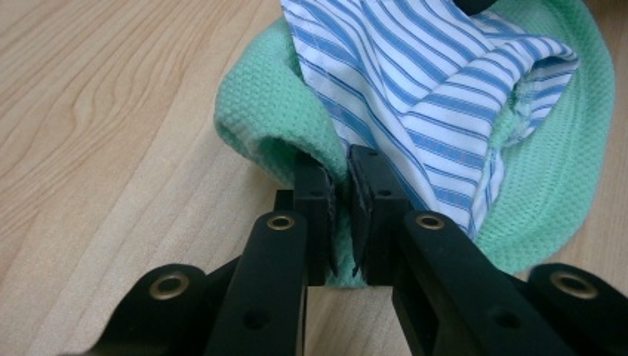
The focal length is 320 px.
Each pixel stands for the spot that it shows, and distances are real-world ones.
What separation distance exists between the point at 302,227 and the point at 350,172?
3.2 cm

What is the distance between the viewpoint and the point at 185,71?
0.14 m

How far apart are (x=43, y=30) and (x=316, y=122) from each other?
0.15 metres

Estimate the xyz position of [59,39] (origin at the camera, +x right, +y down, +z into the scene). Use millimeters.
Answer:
(-117, -64, 147)

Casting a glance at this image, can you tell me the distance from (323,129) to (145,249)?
73 millimetres

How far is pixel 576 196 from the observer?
115mm

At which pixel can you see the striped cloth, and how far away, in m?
(413,95), 0.117 m

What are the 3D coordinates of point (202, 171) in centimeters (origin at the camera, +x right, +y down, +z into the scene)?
(-4.3, -0.3, 12.3)

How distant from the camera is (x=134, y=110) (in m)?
0.13

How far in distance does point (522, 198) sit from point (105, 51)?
0.591 feet

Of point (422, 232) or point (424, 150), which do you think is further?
point (424, 150)

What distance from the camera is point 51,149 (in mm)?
123

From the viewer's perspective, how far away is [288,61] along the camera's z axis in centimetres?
10.0

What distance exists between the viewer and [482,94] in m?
0.11

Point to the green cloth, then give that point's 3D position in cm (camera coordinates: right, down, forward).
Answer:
(259, 126), at (-1.5, -1.4, 8.9)

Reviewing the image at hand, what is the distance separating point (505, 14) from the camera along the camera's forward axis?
0.16m

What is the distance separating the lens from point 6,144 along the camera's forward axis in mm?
123

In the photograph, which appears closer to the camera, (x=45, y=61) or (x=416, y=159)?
(x=416, y=159)
